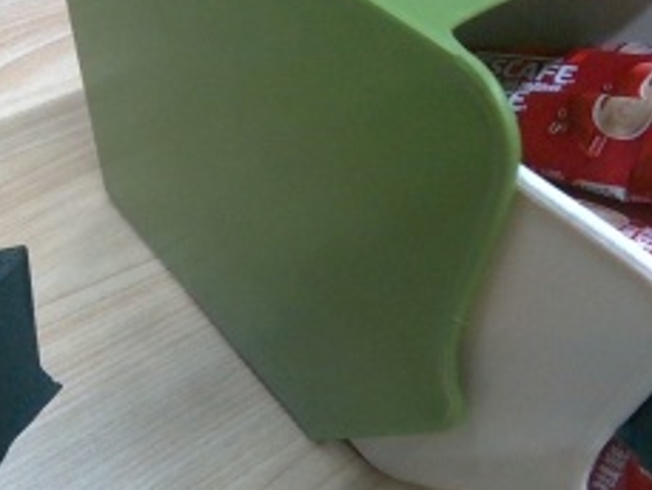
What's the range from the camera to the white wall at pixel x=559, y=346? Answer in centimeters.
8 cm

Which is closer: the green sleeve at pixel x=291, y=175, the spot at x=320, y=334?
the green sleeve at pixel x=291, y=175

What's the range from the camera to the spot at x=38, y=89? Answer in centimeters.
26 cm

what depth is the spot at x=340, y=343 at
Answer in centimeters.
13 cm

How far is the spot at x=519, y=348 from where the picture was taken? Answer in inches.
4 in

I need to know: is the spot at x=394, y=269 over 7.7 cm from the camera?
yes

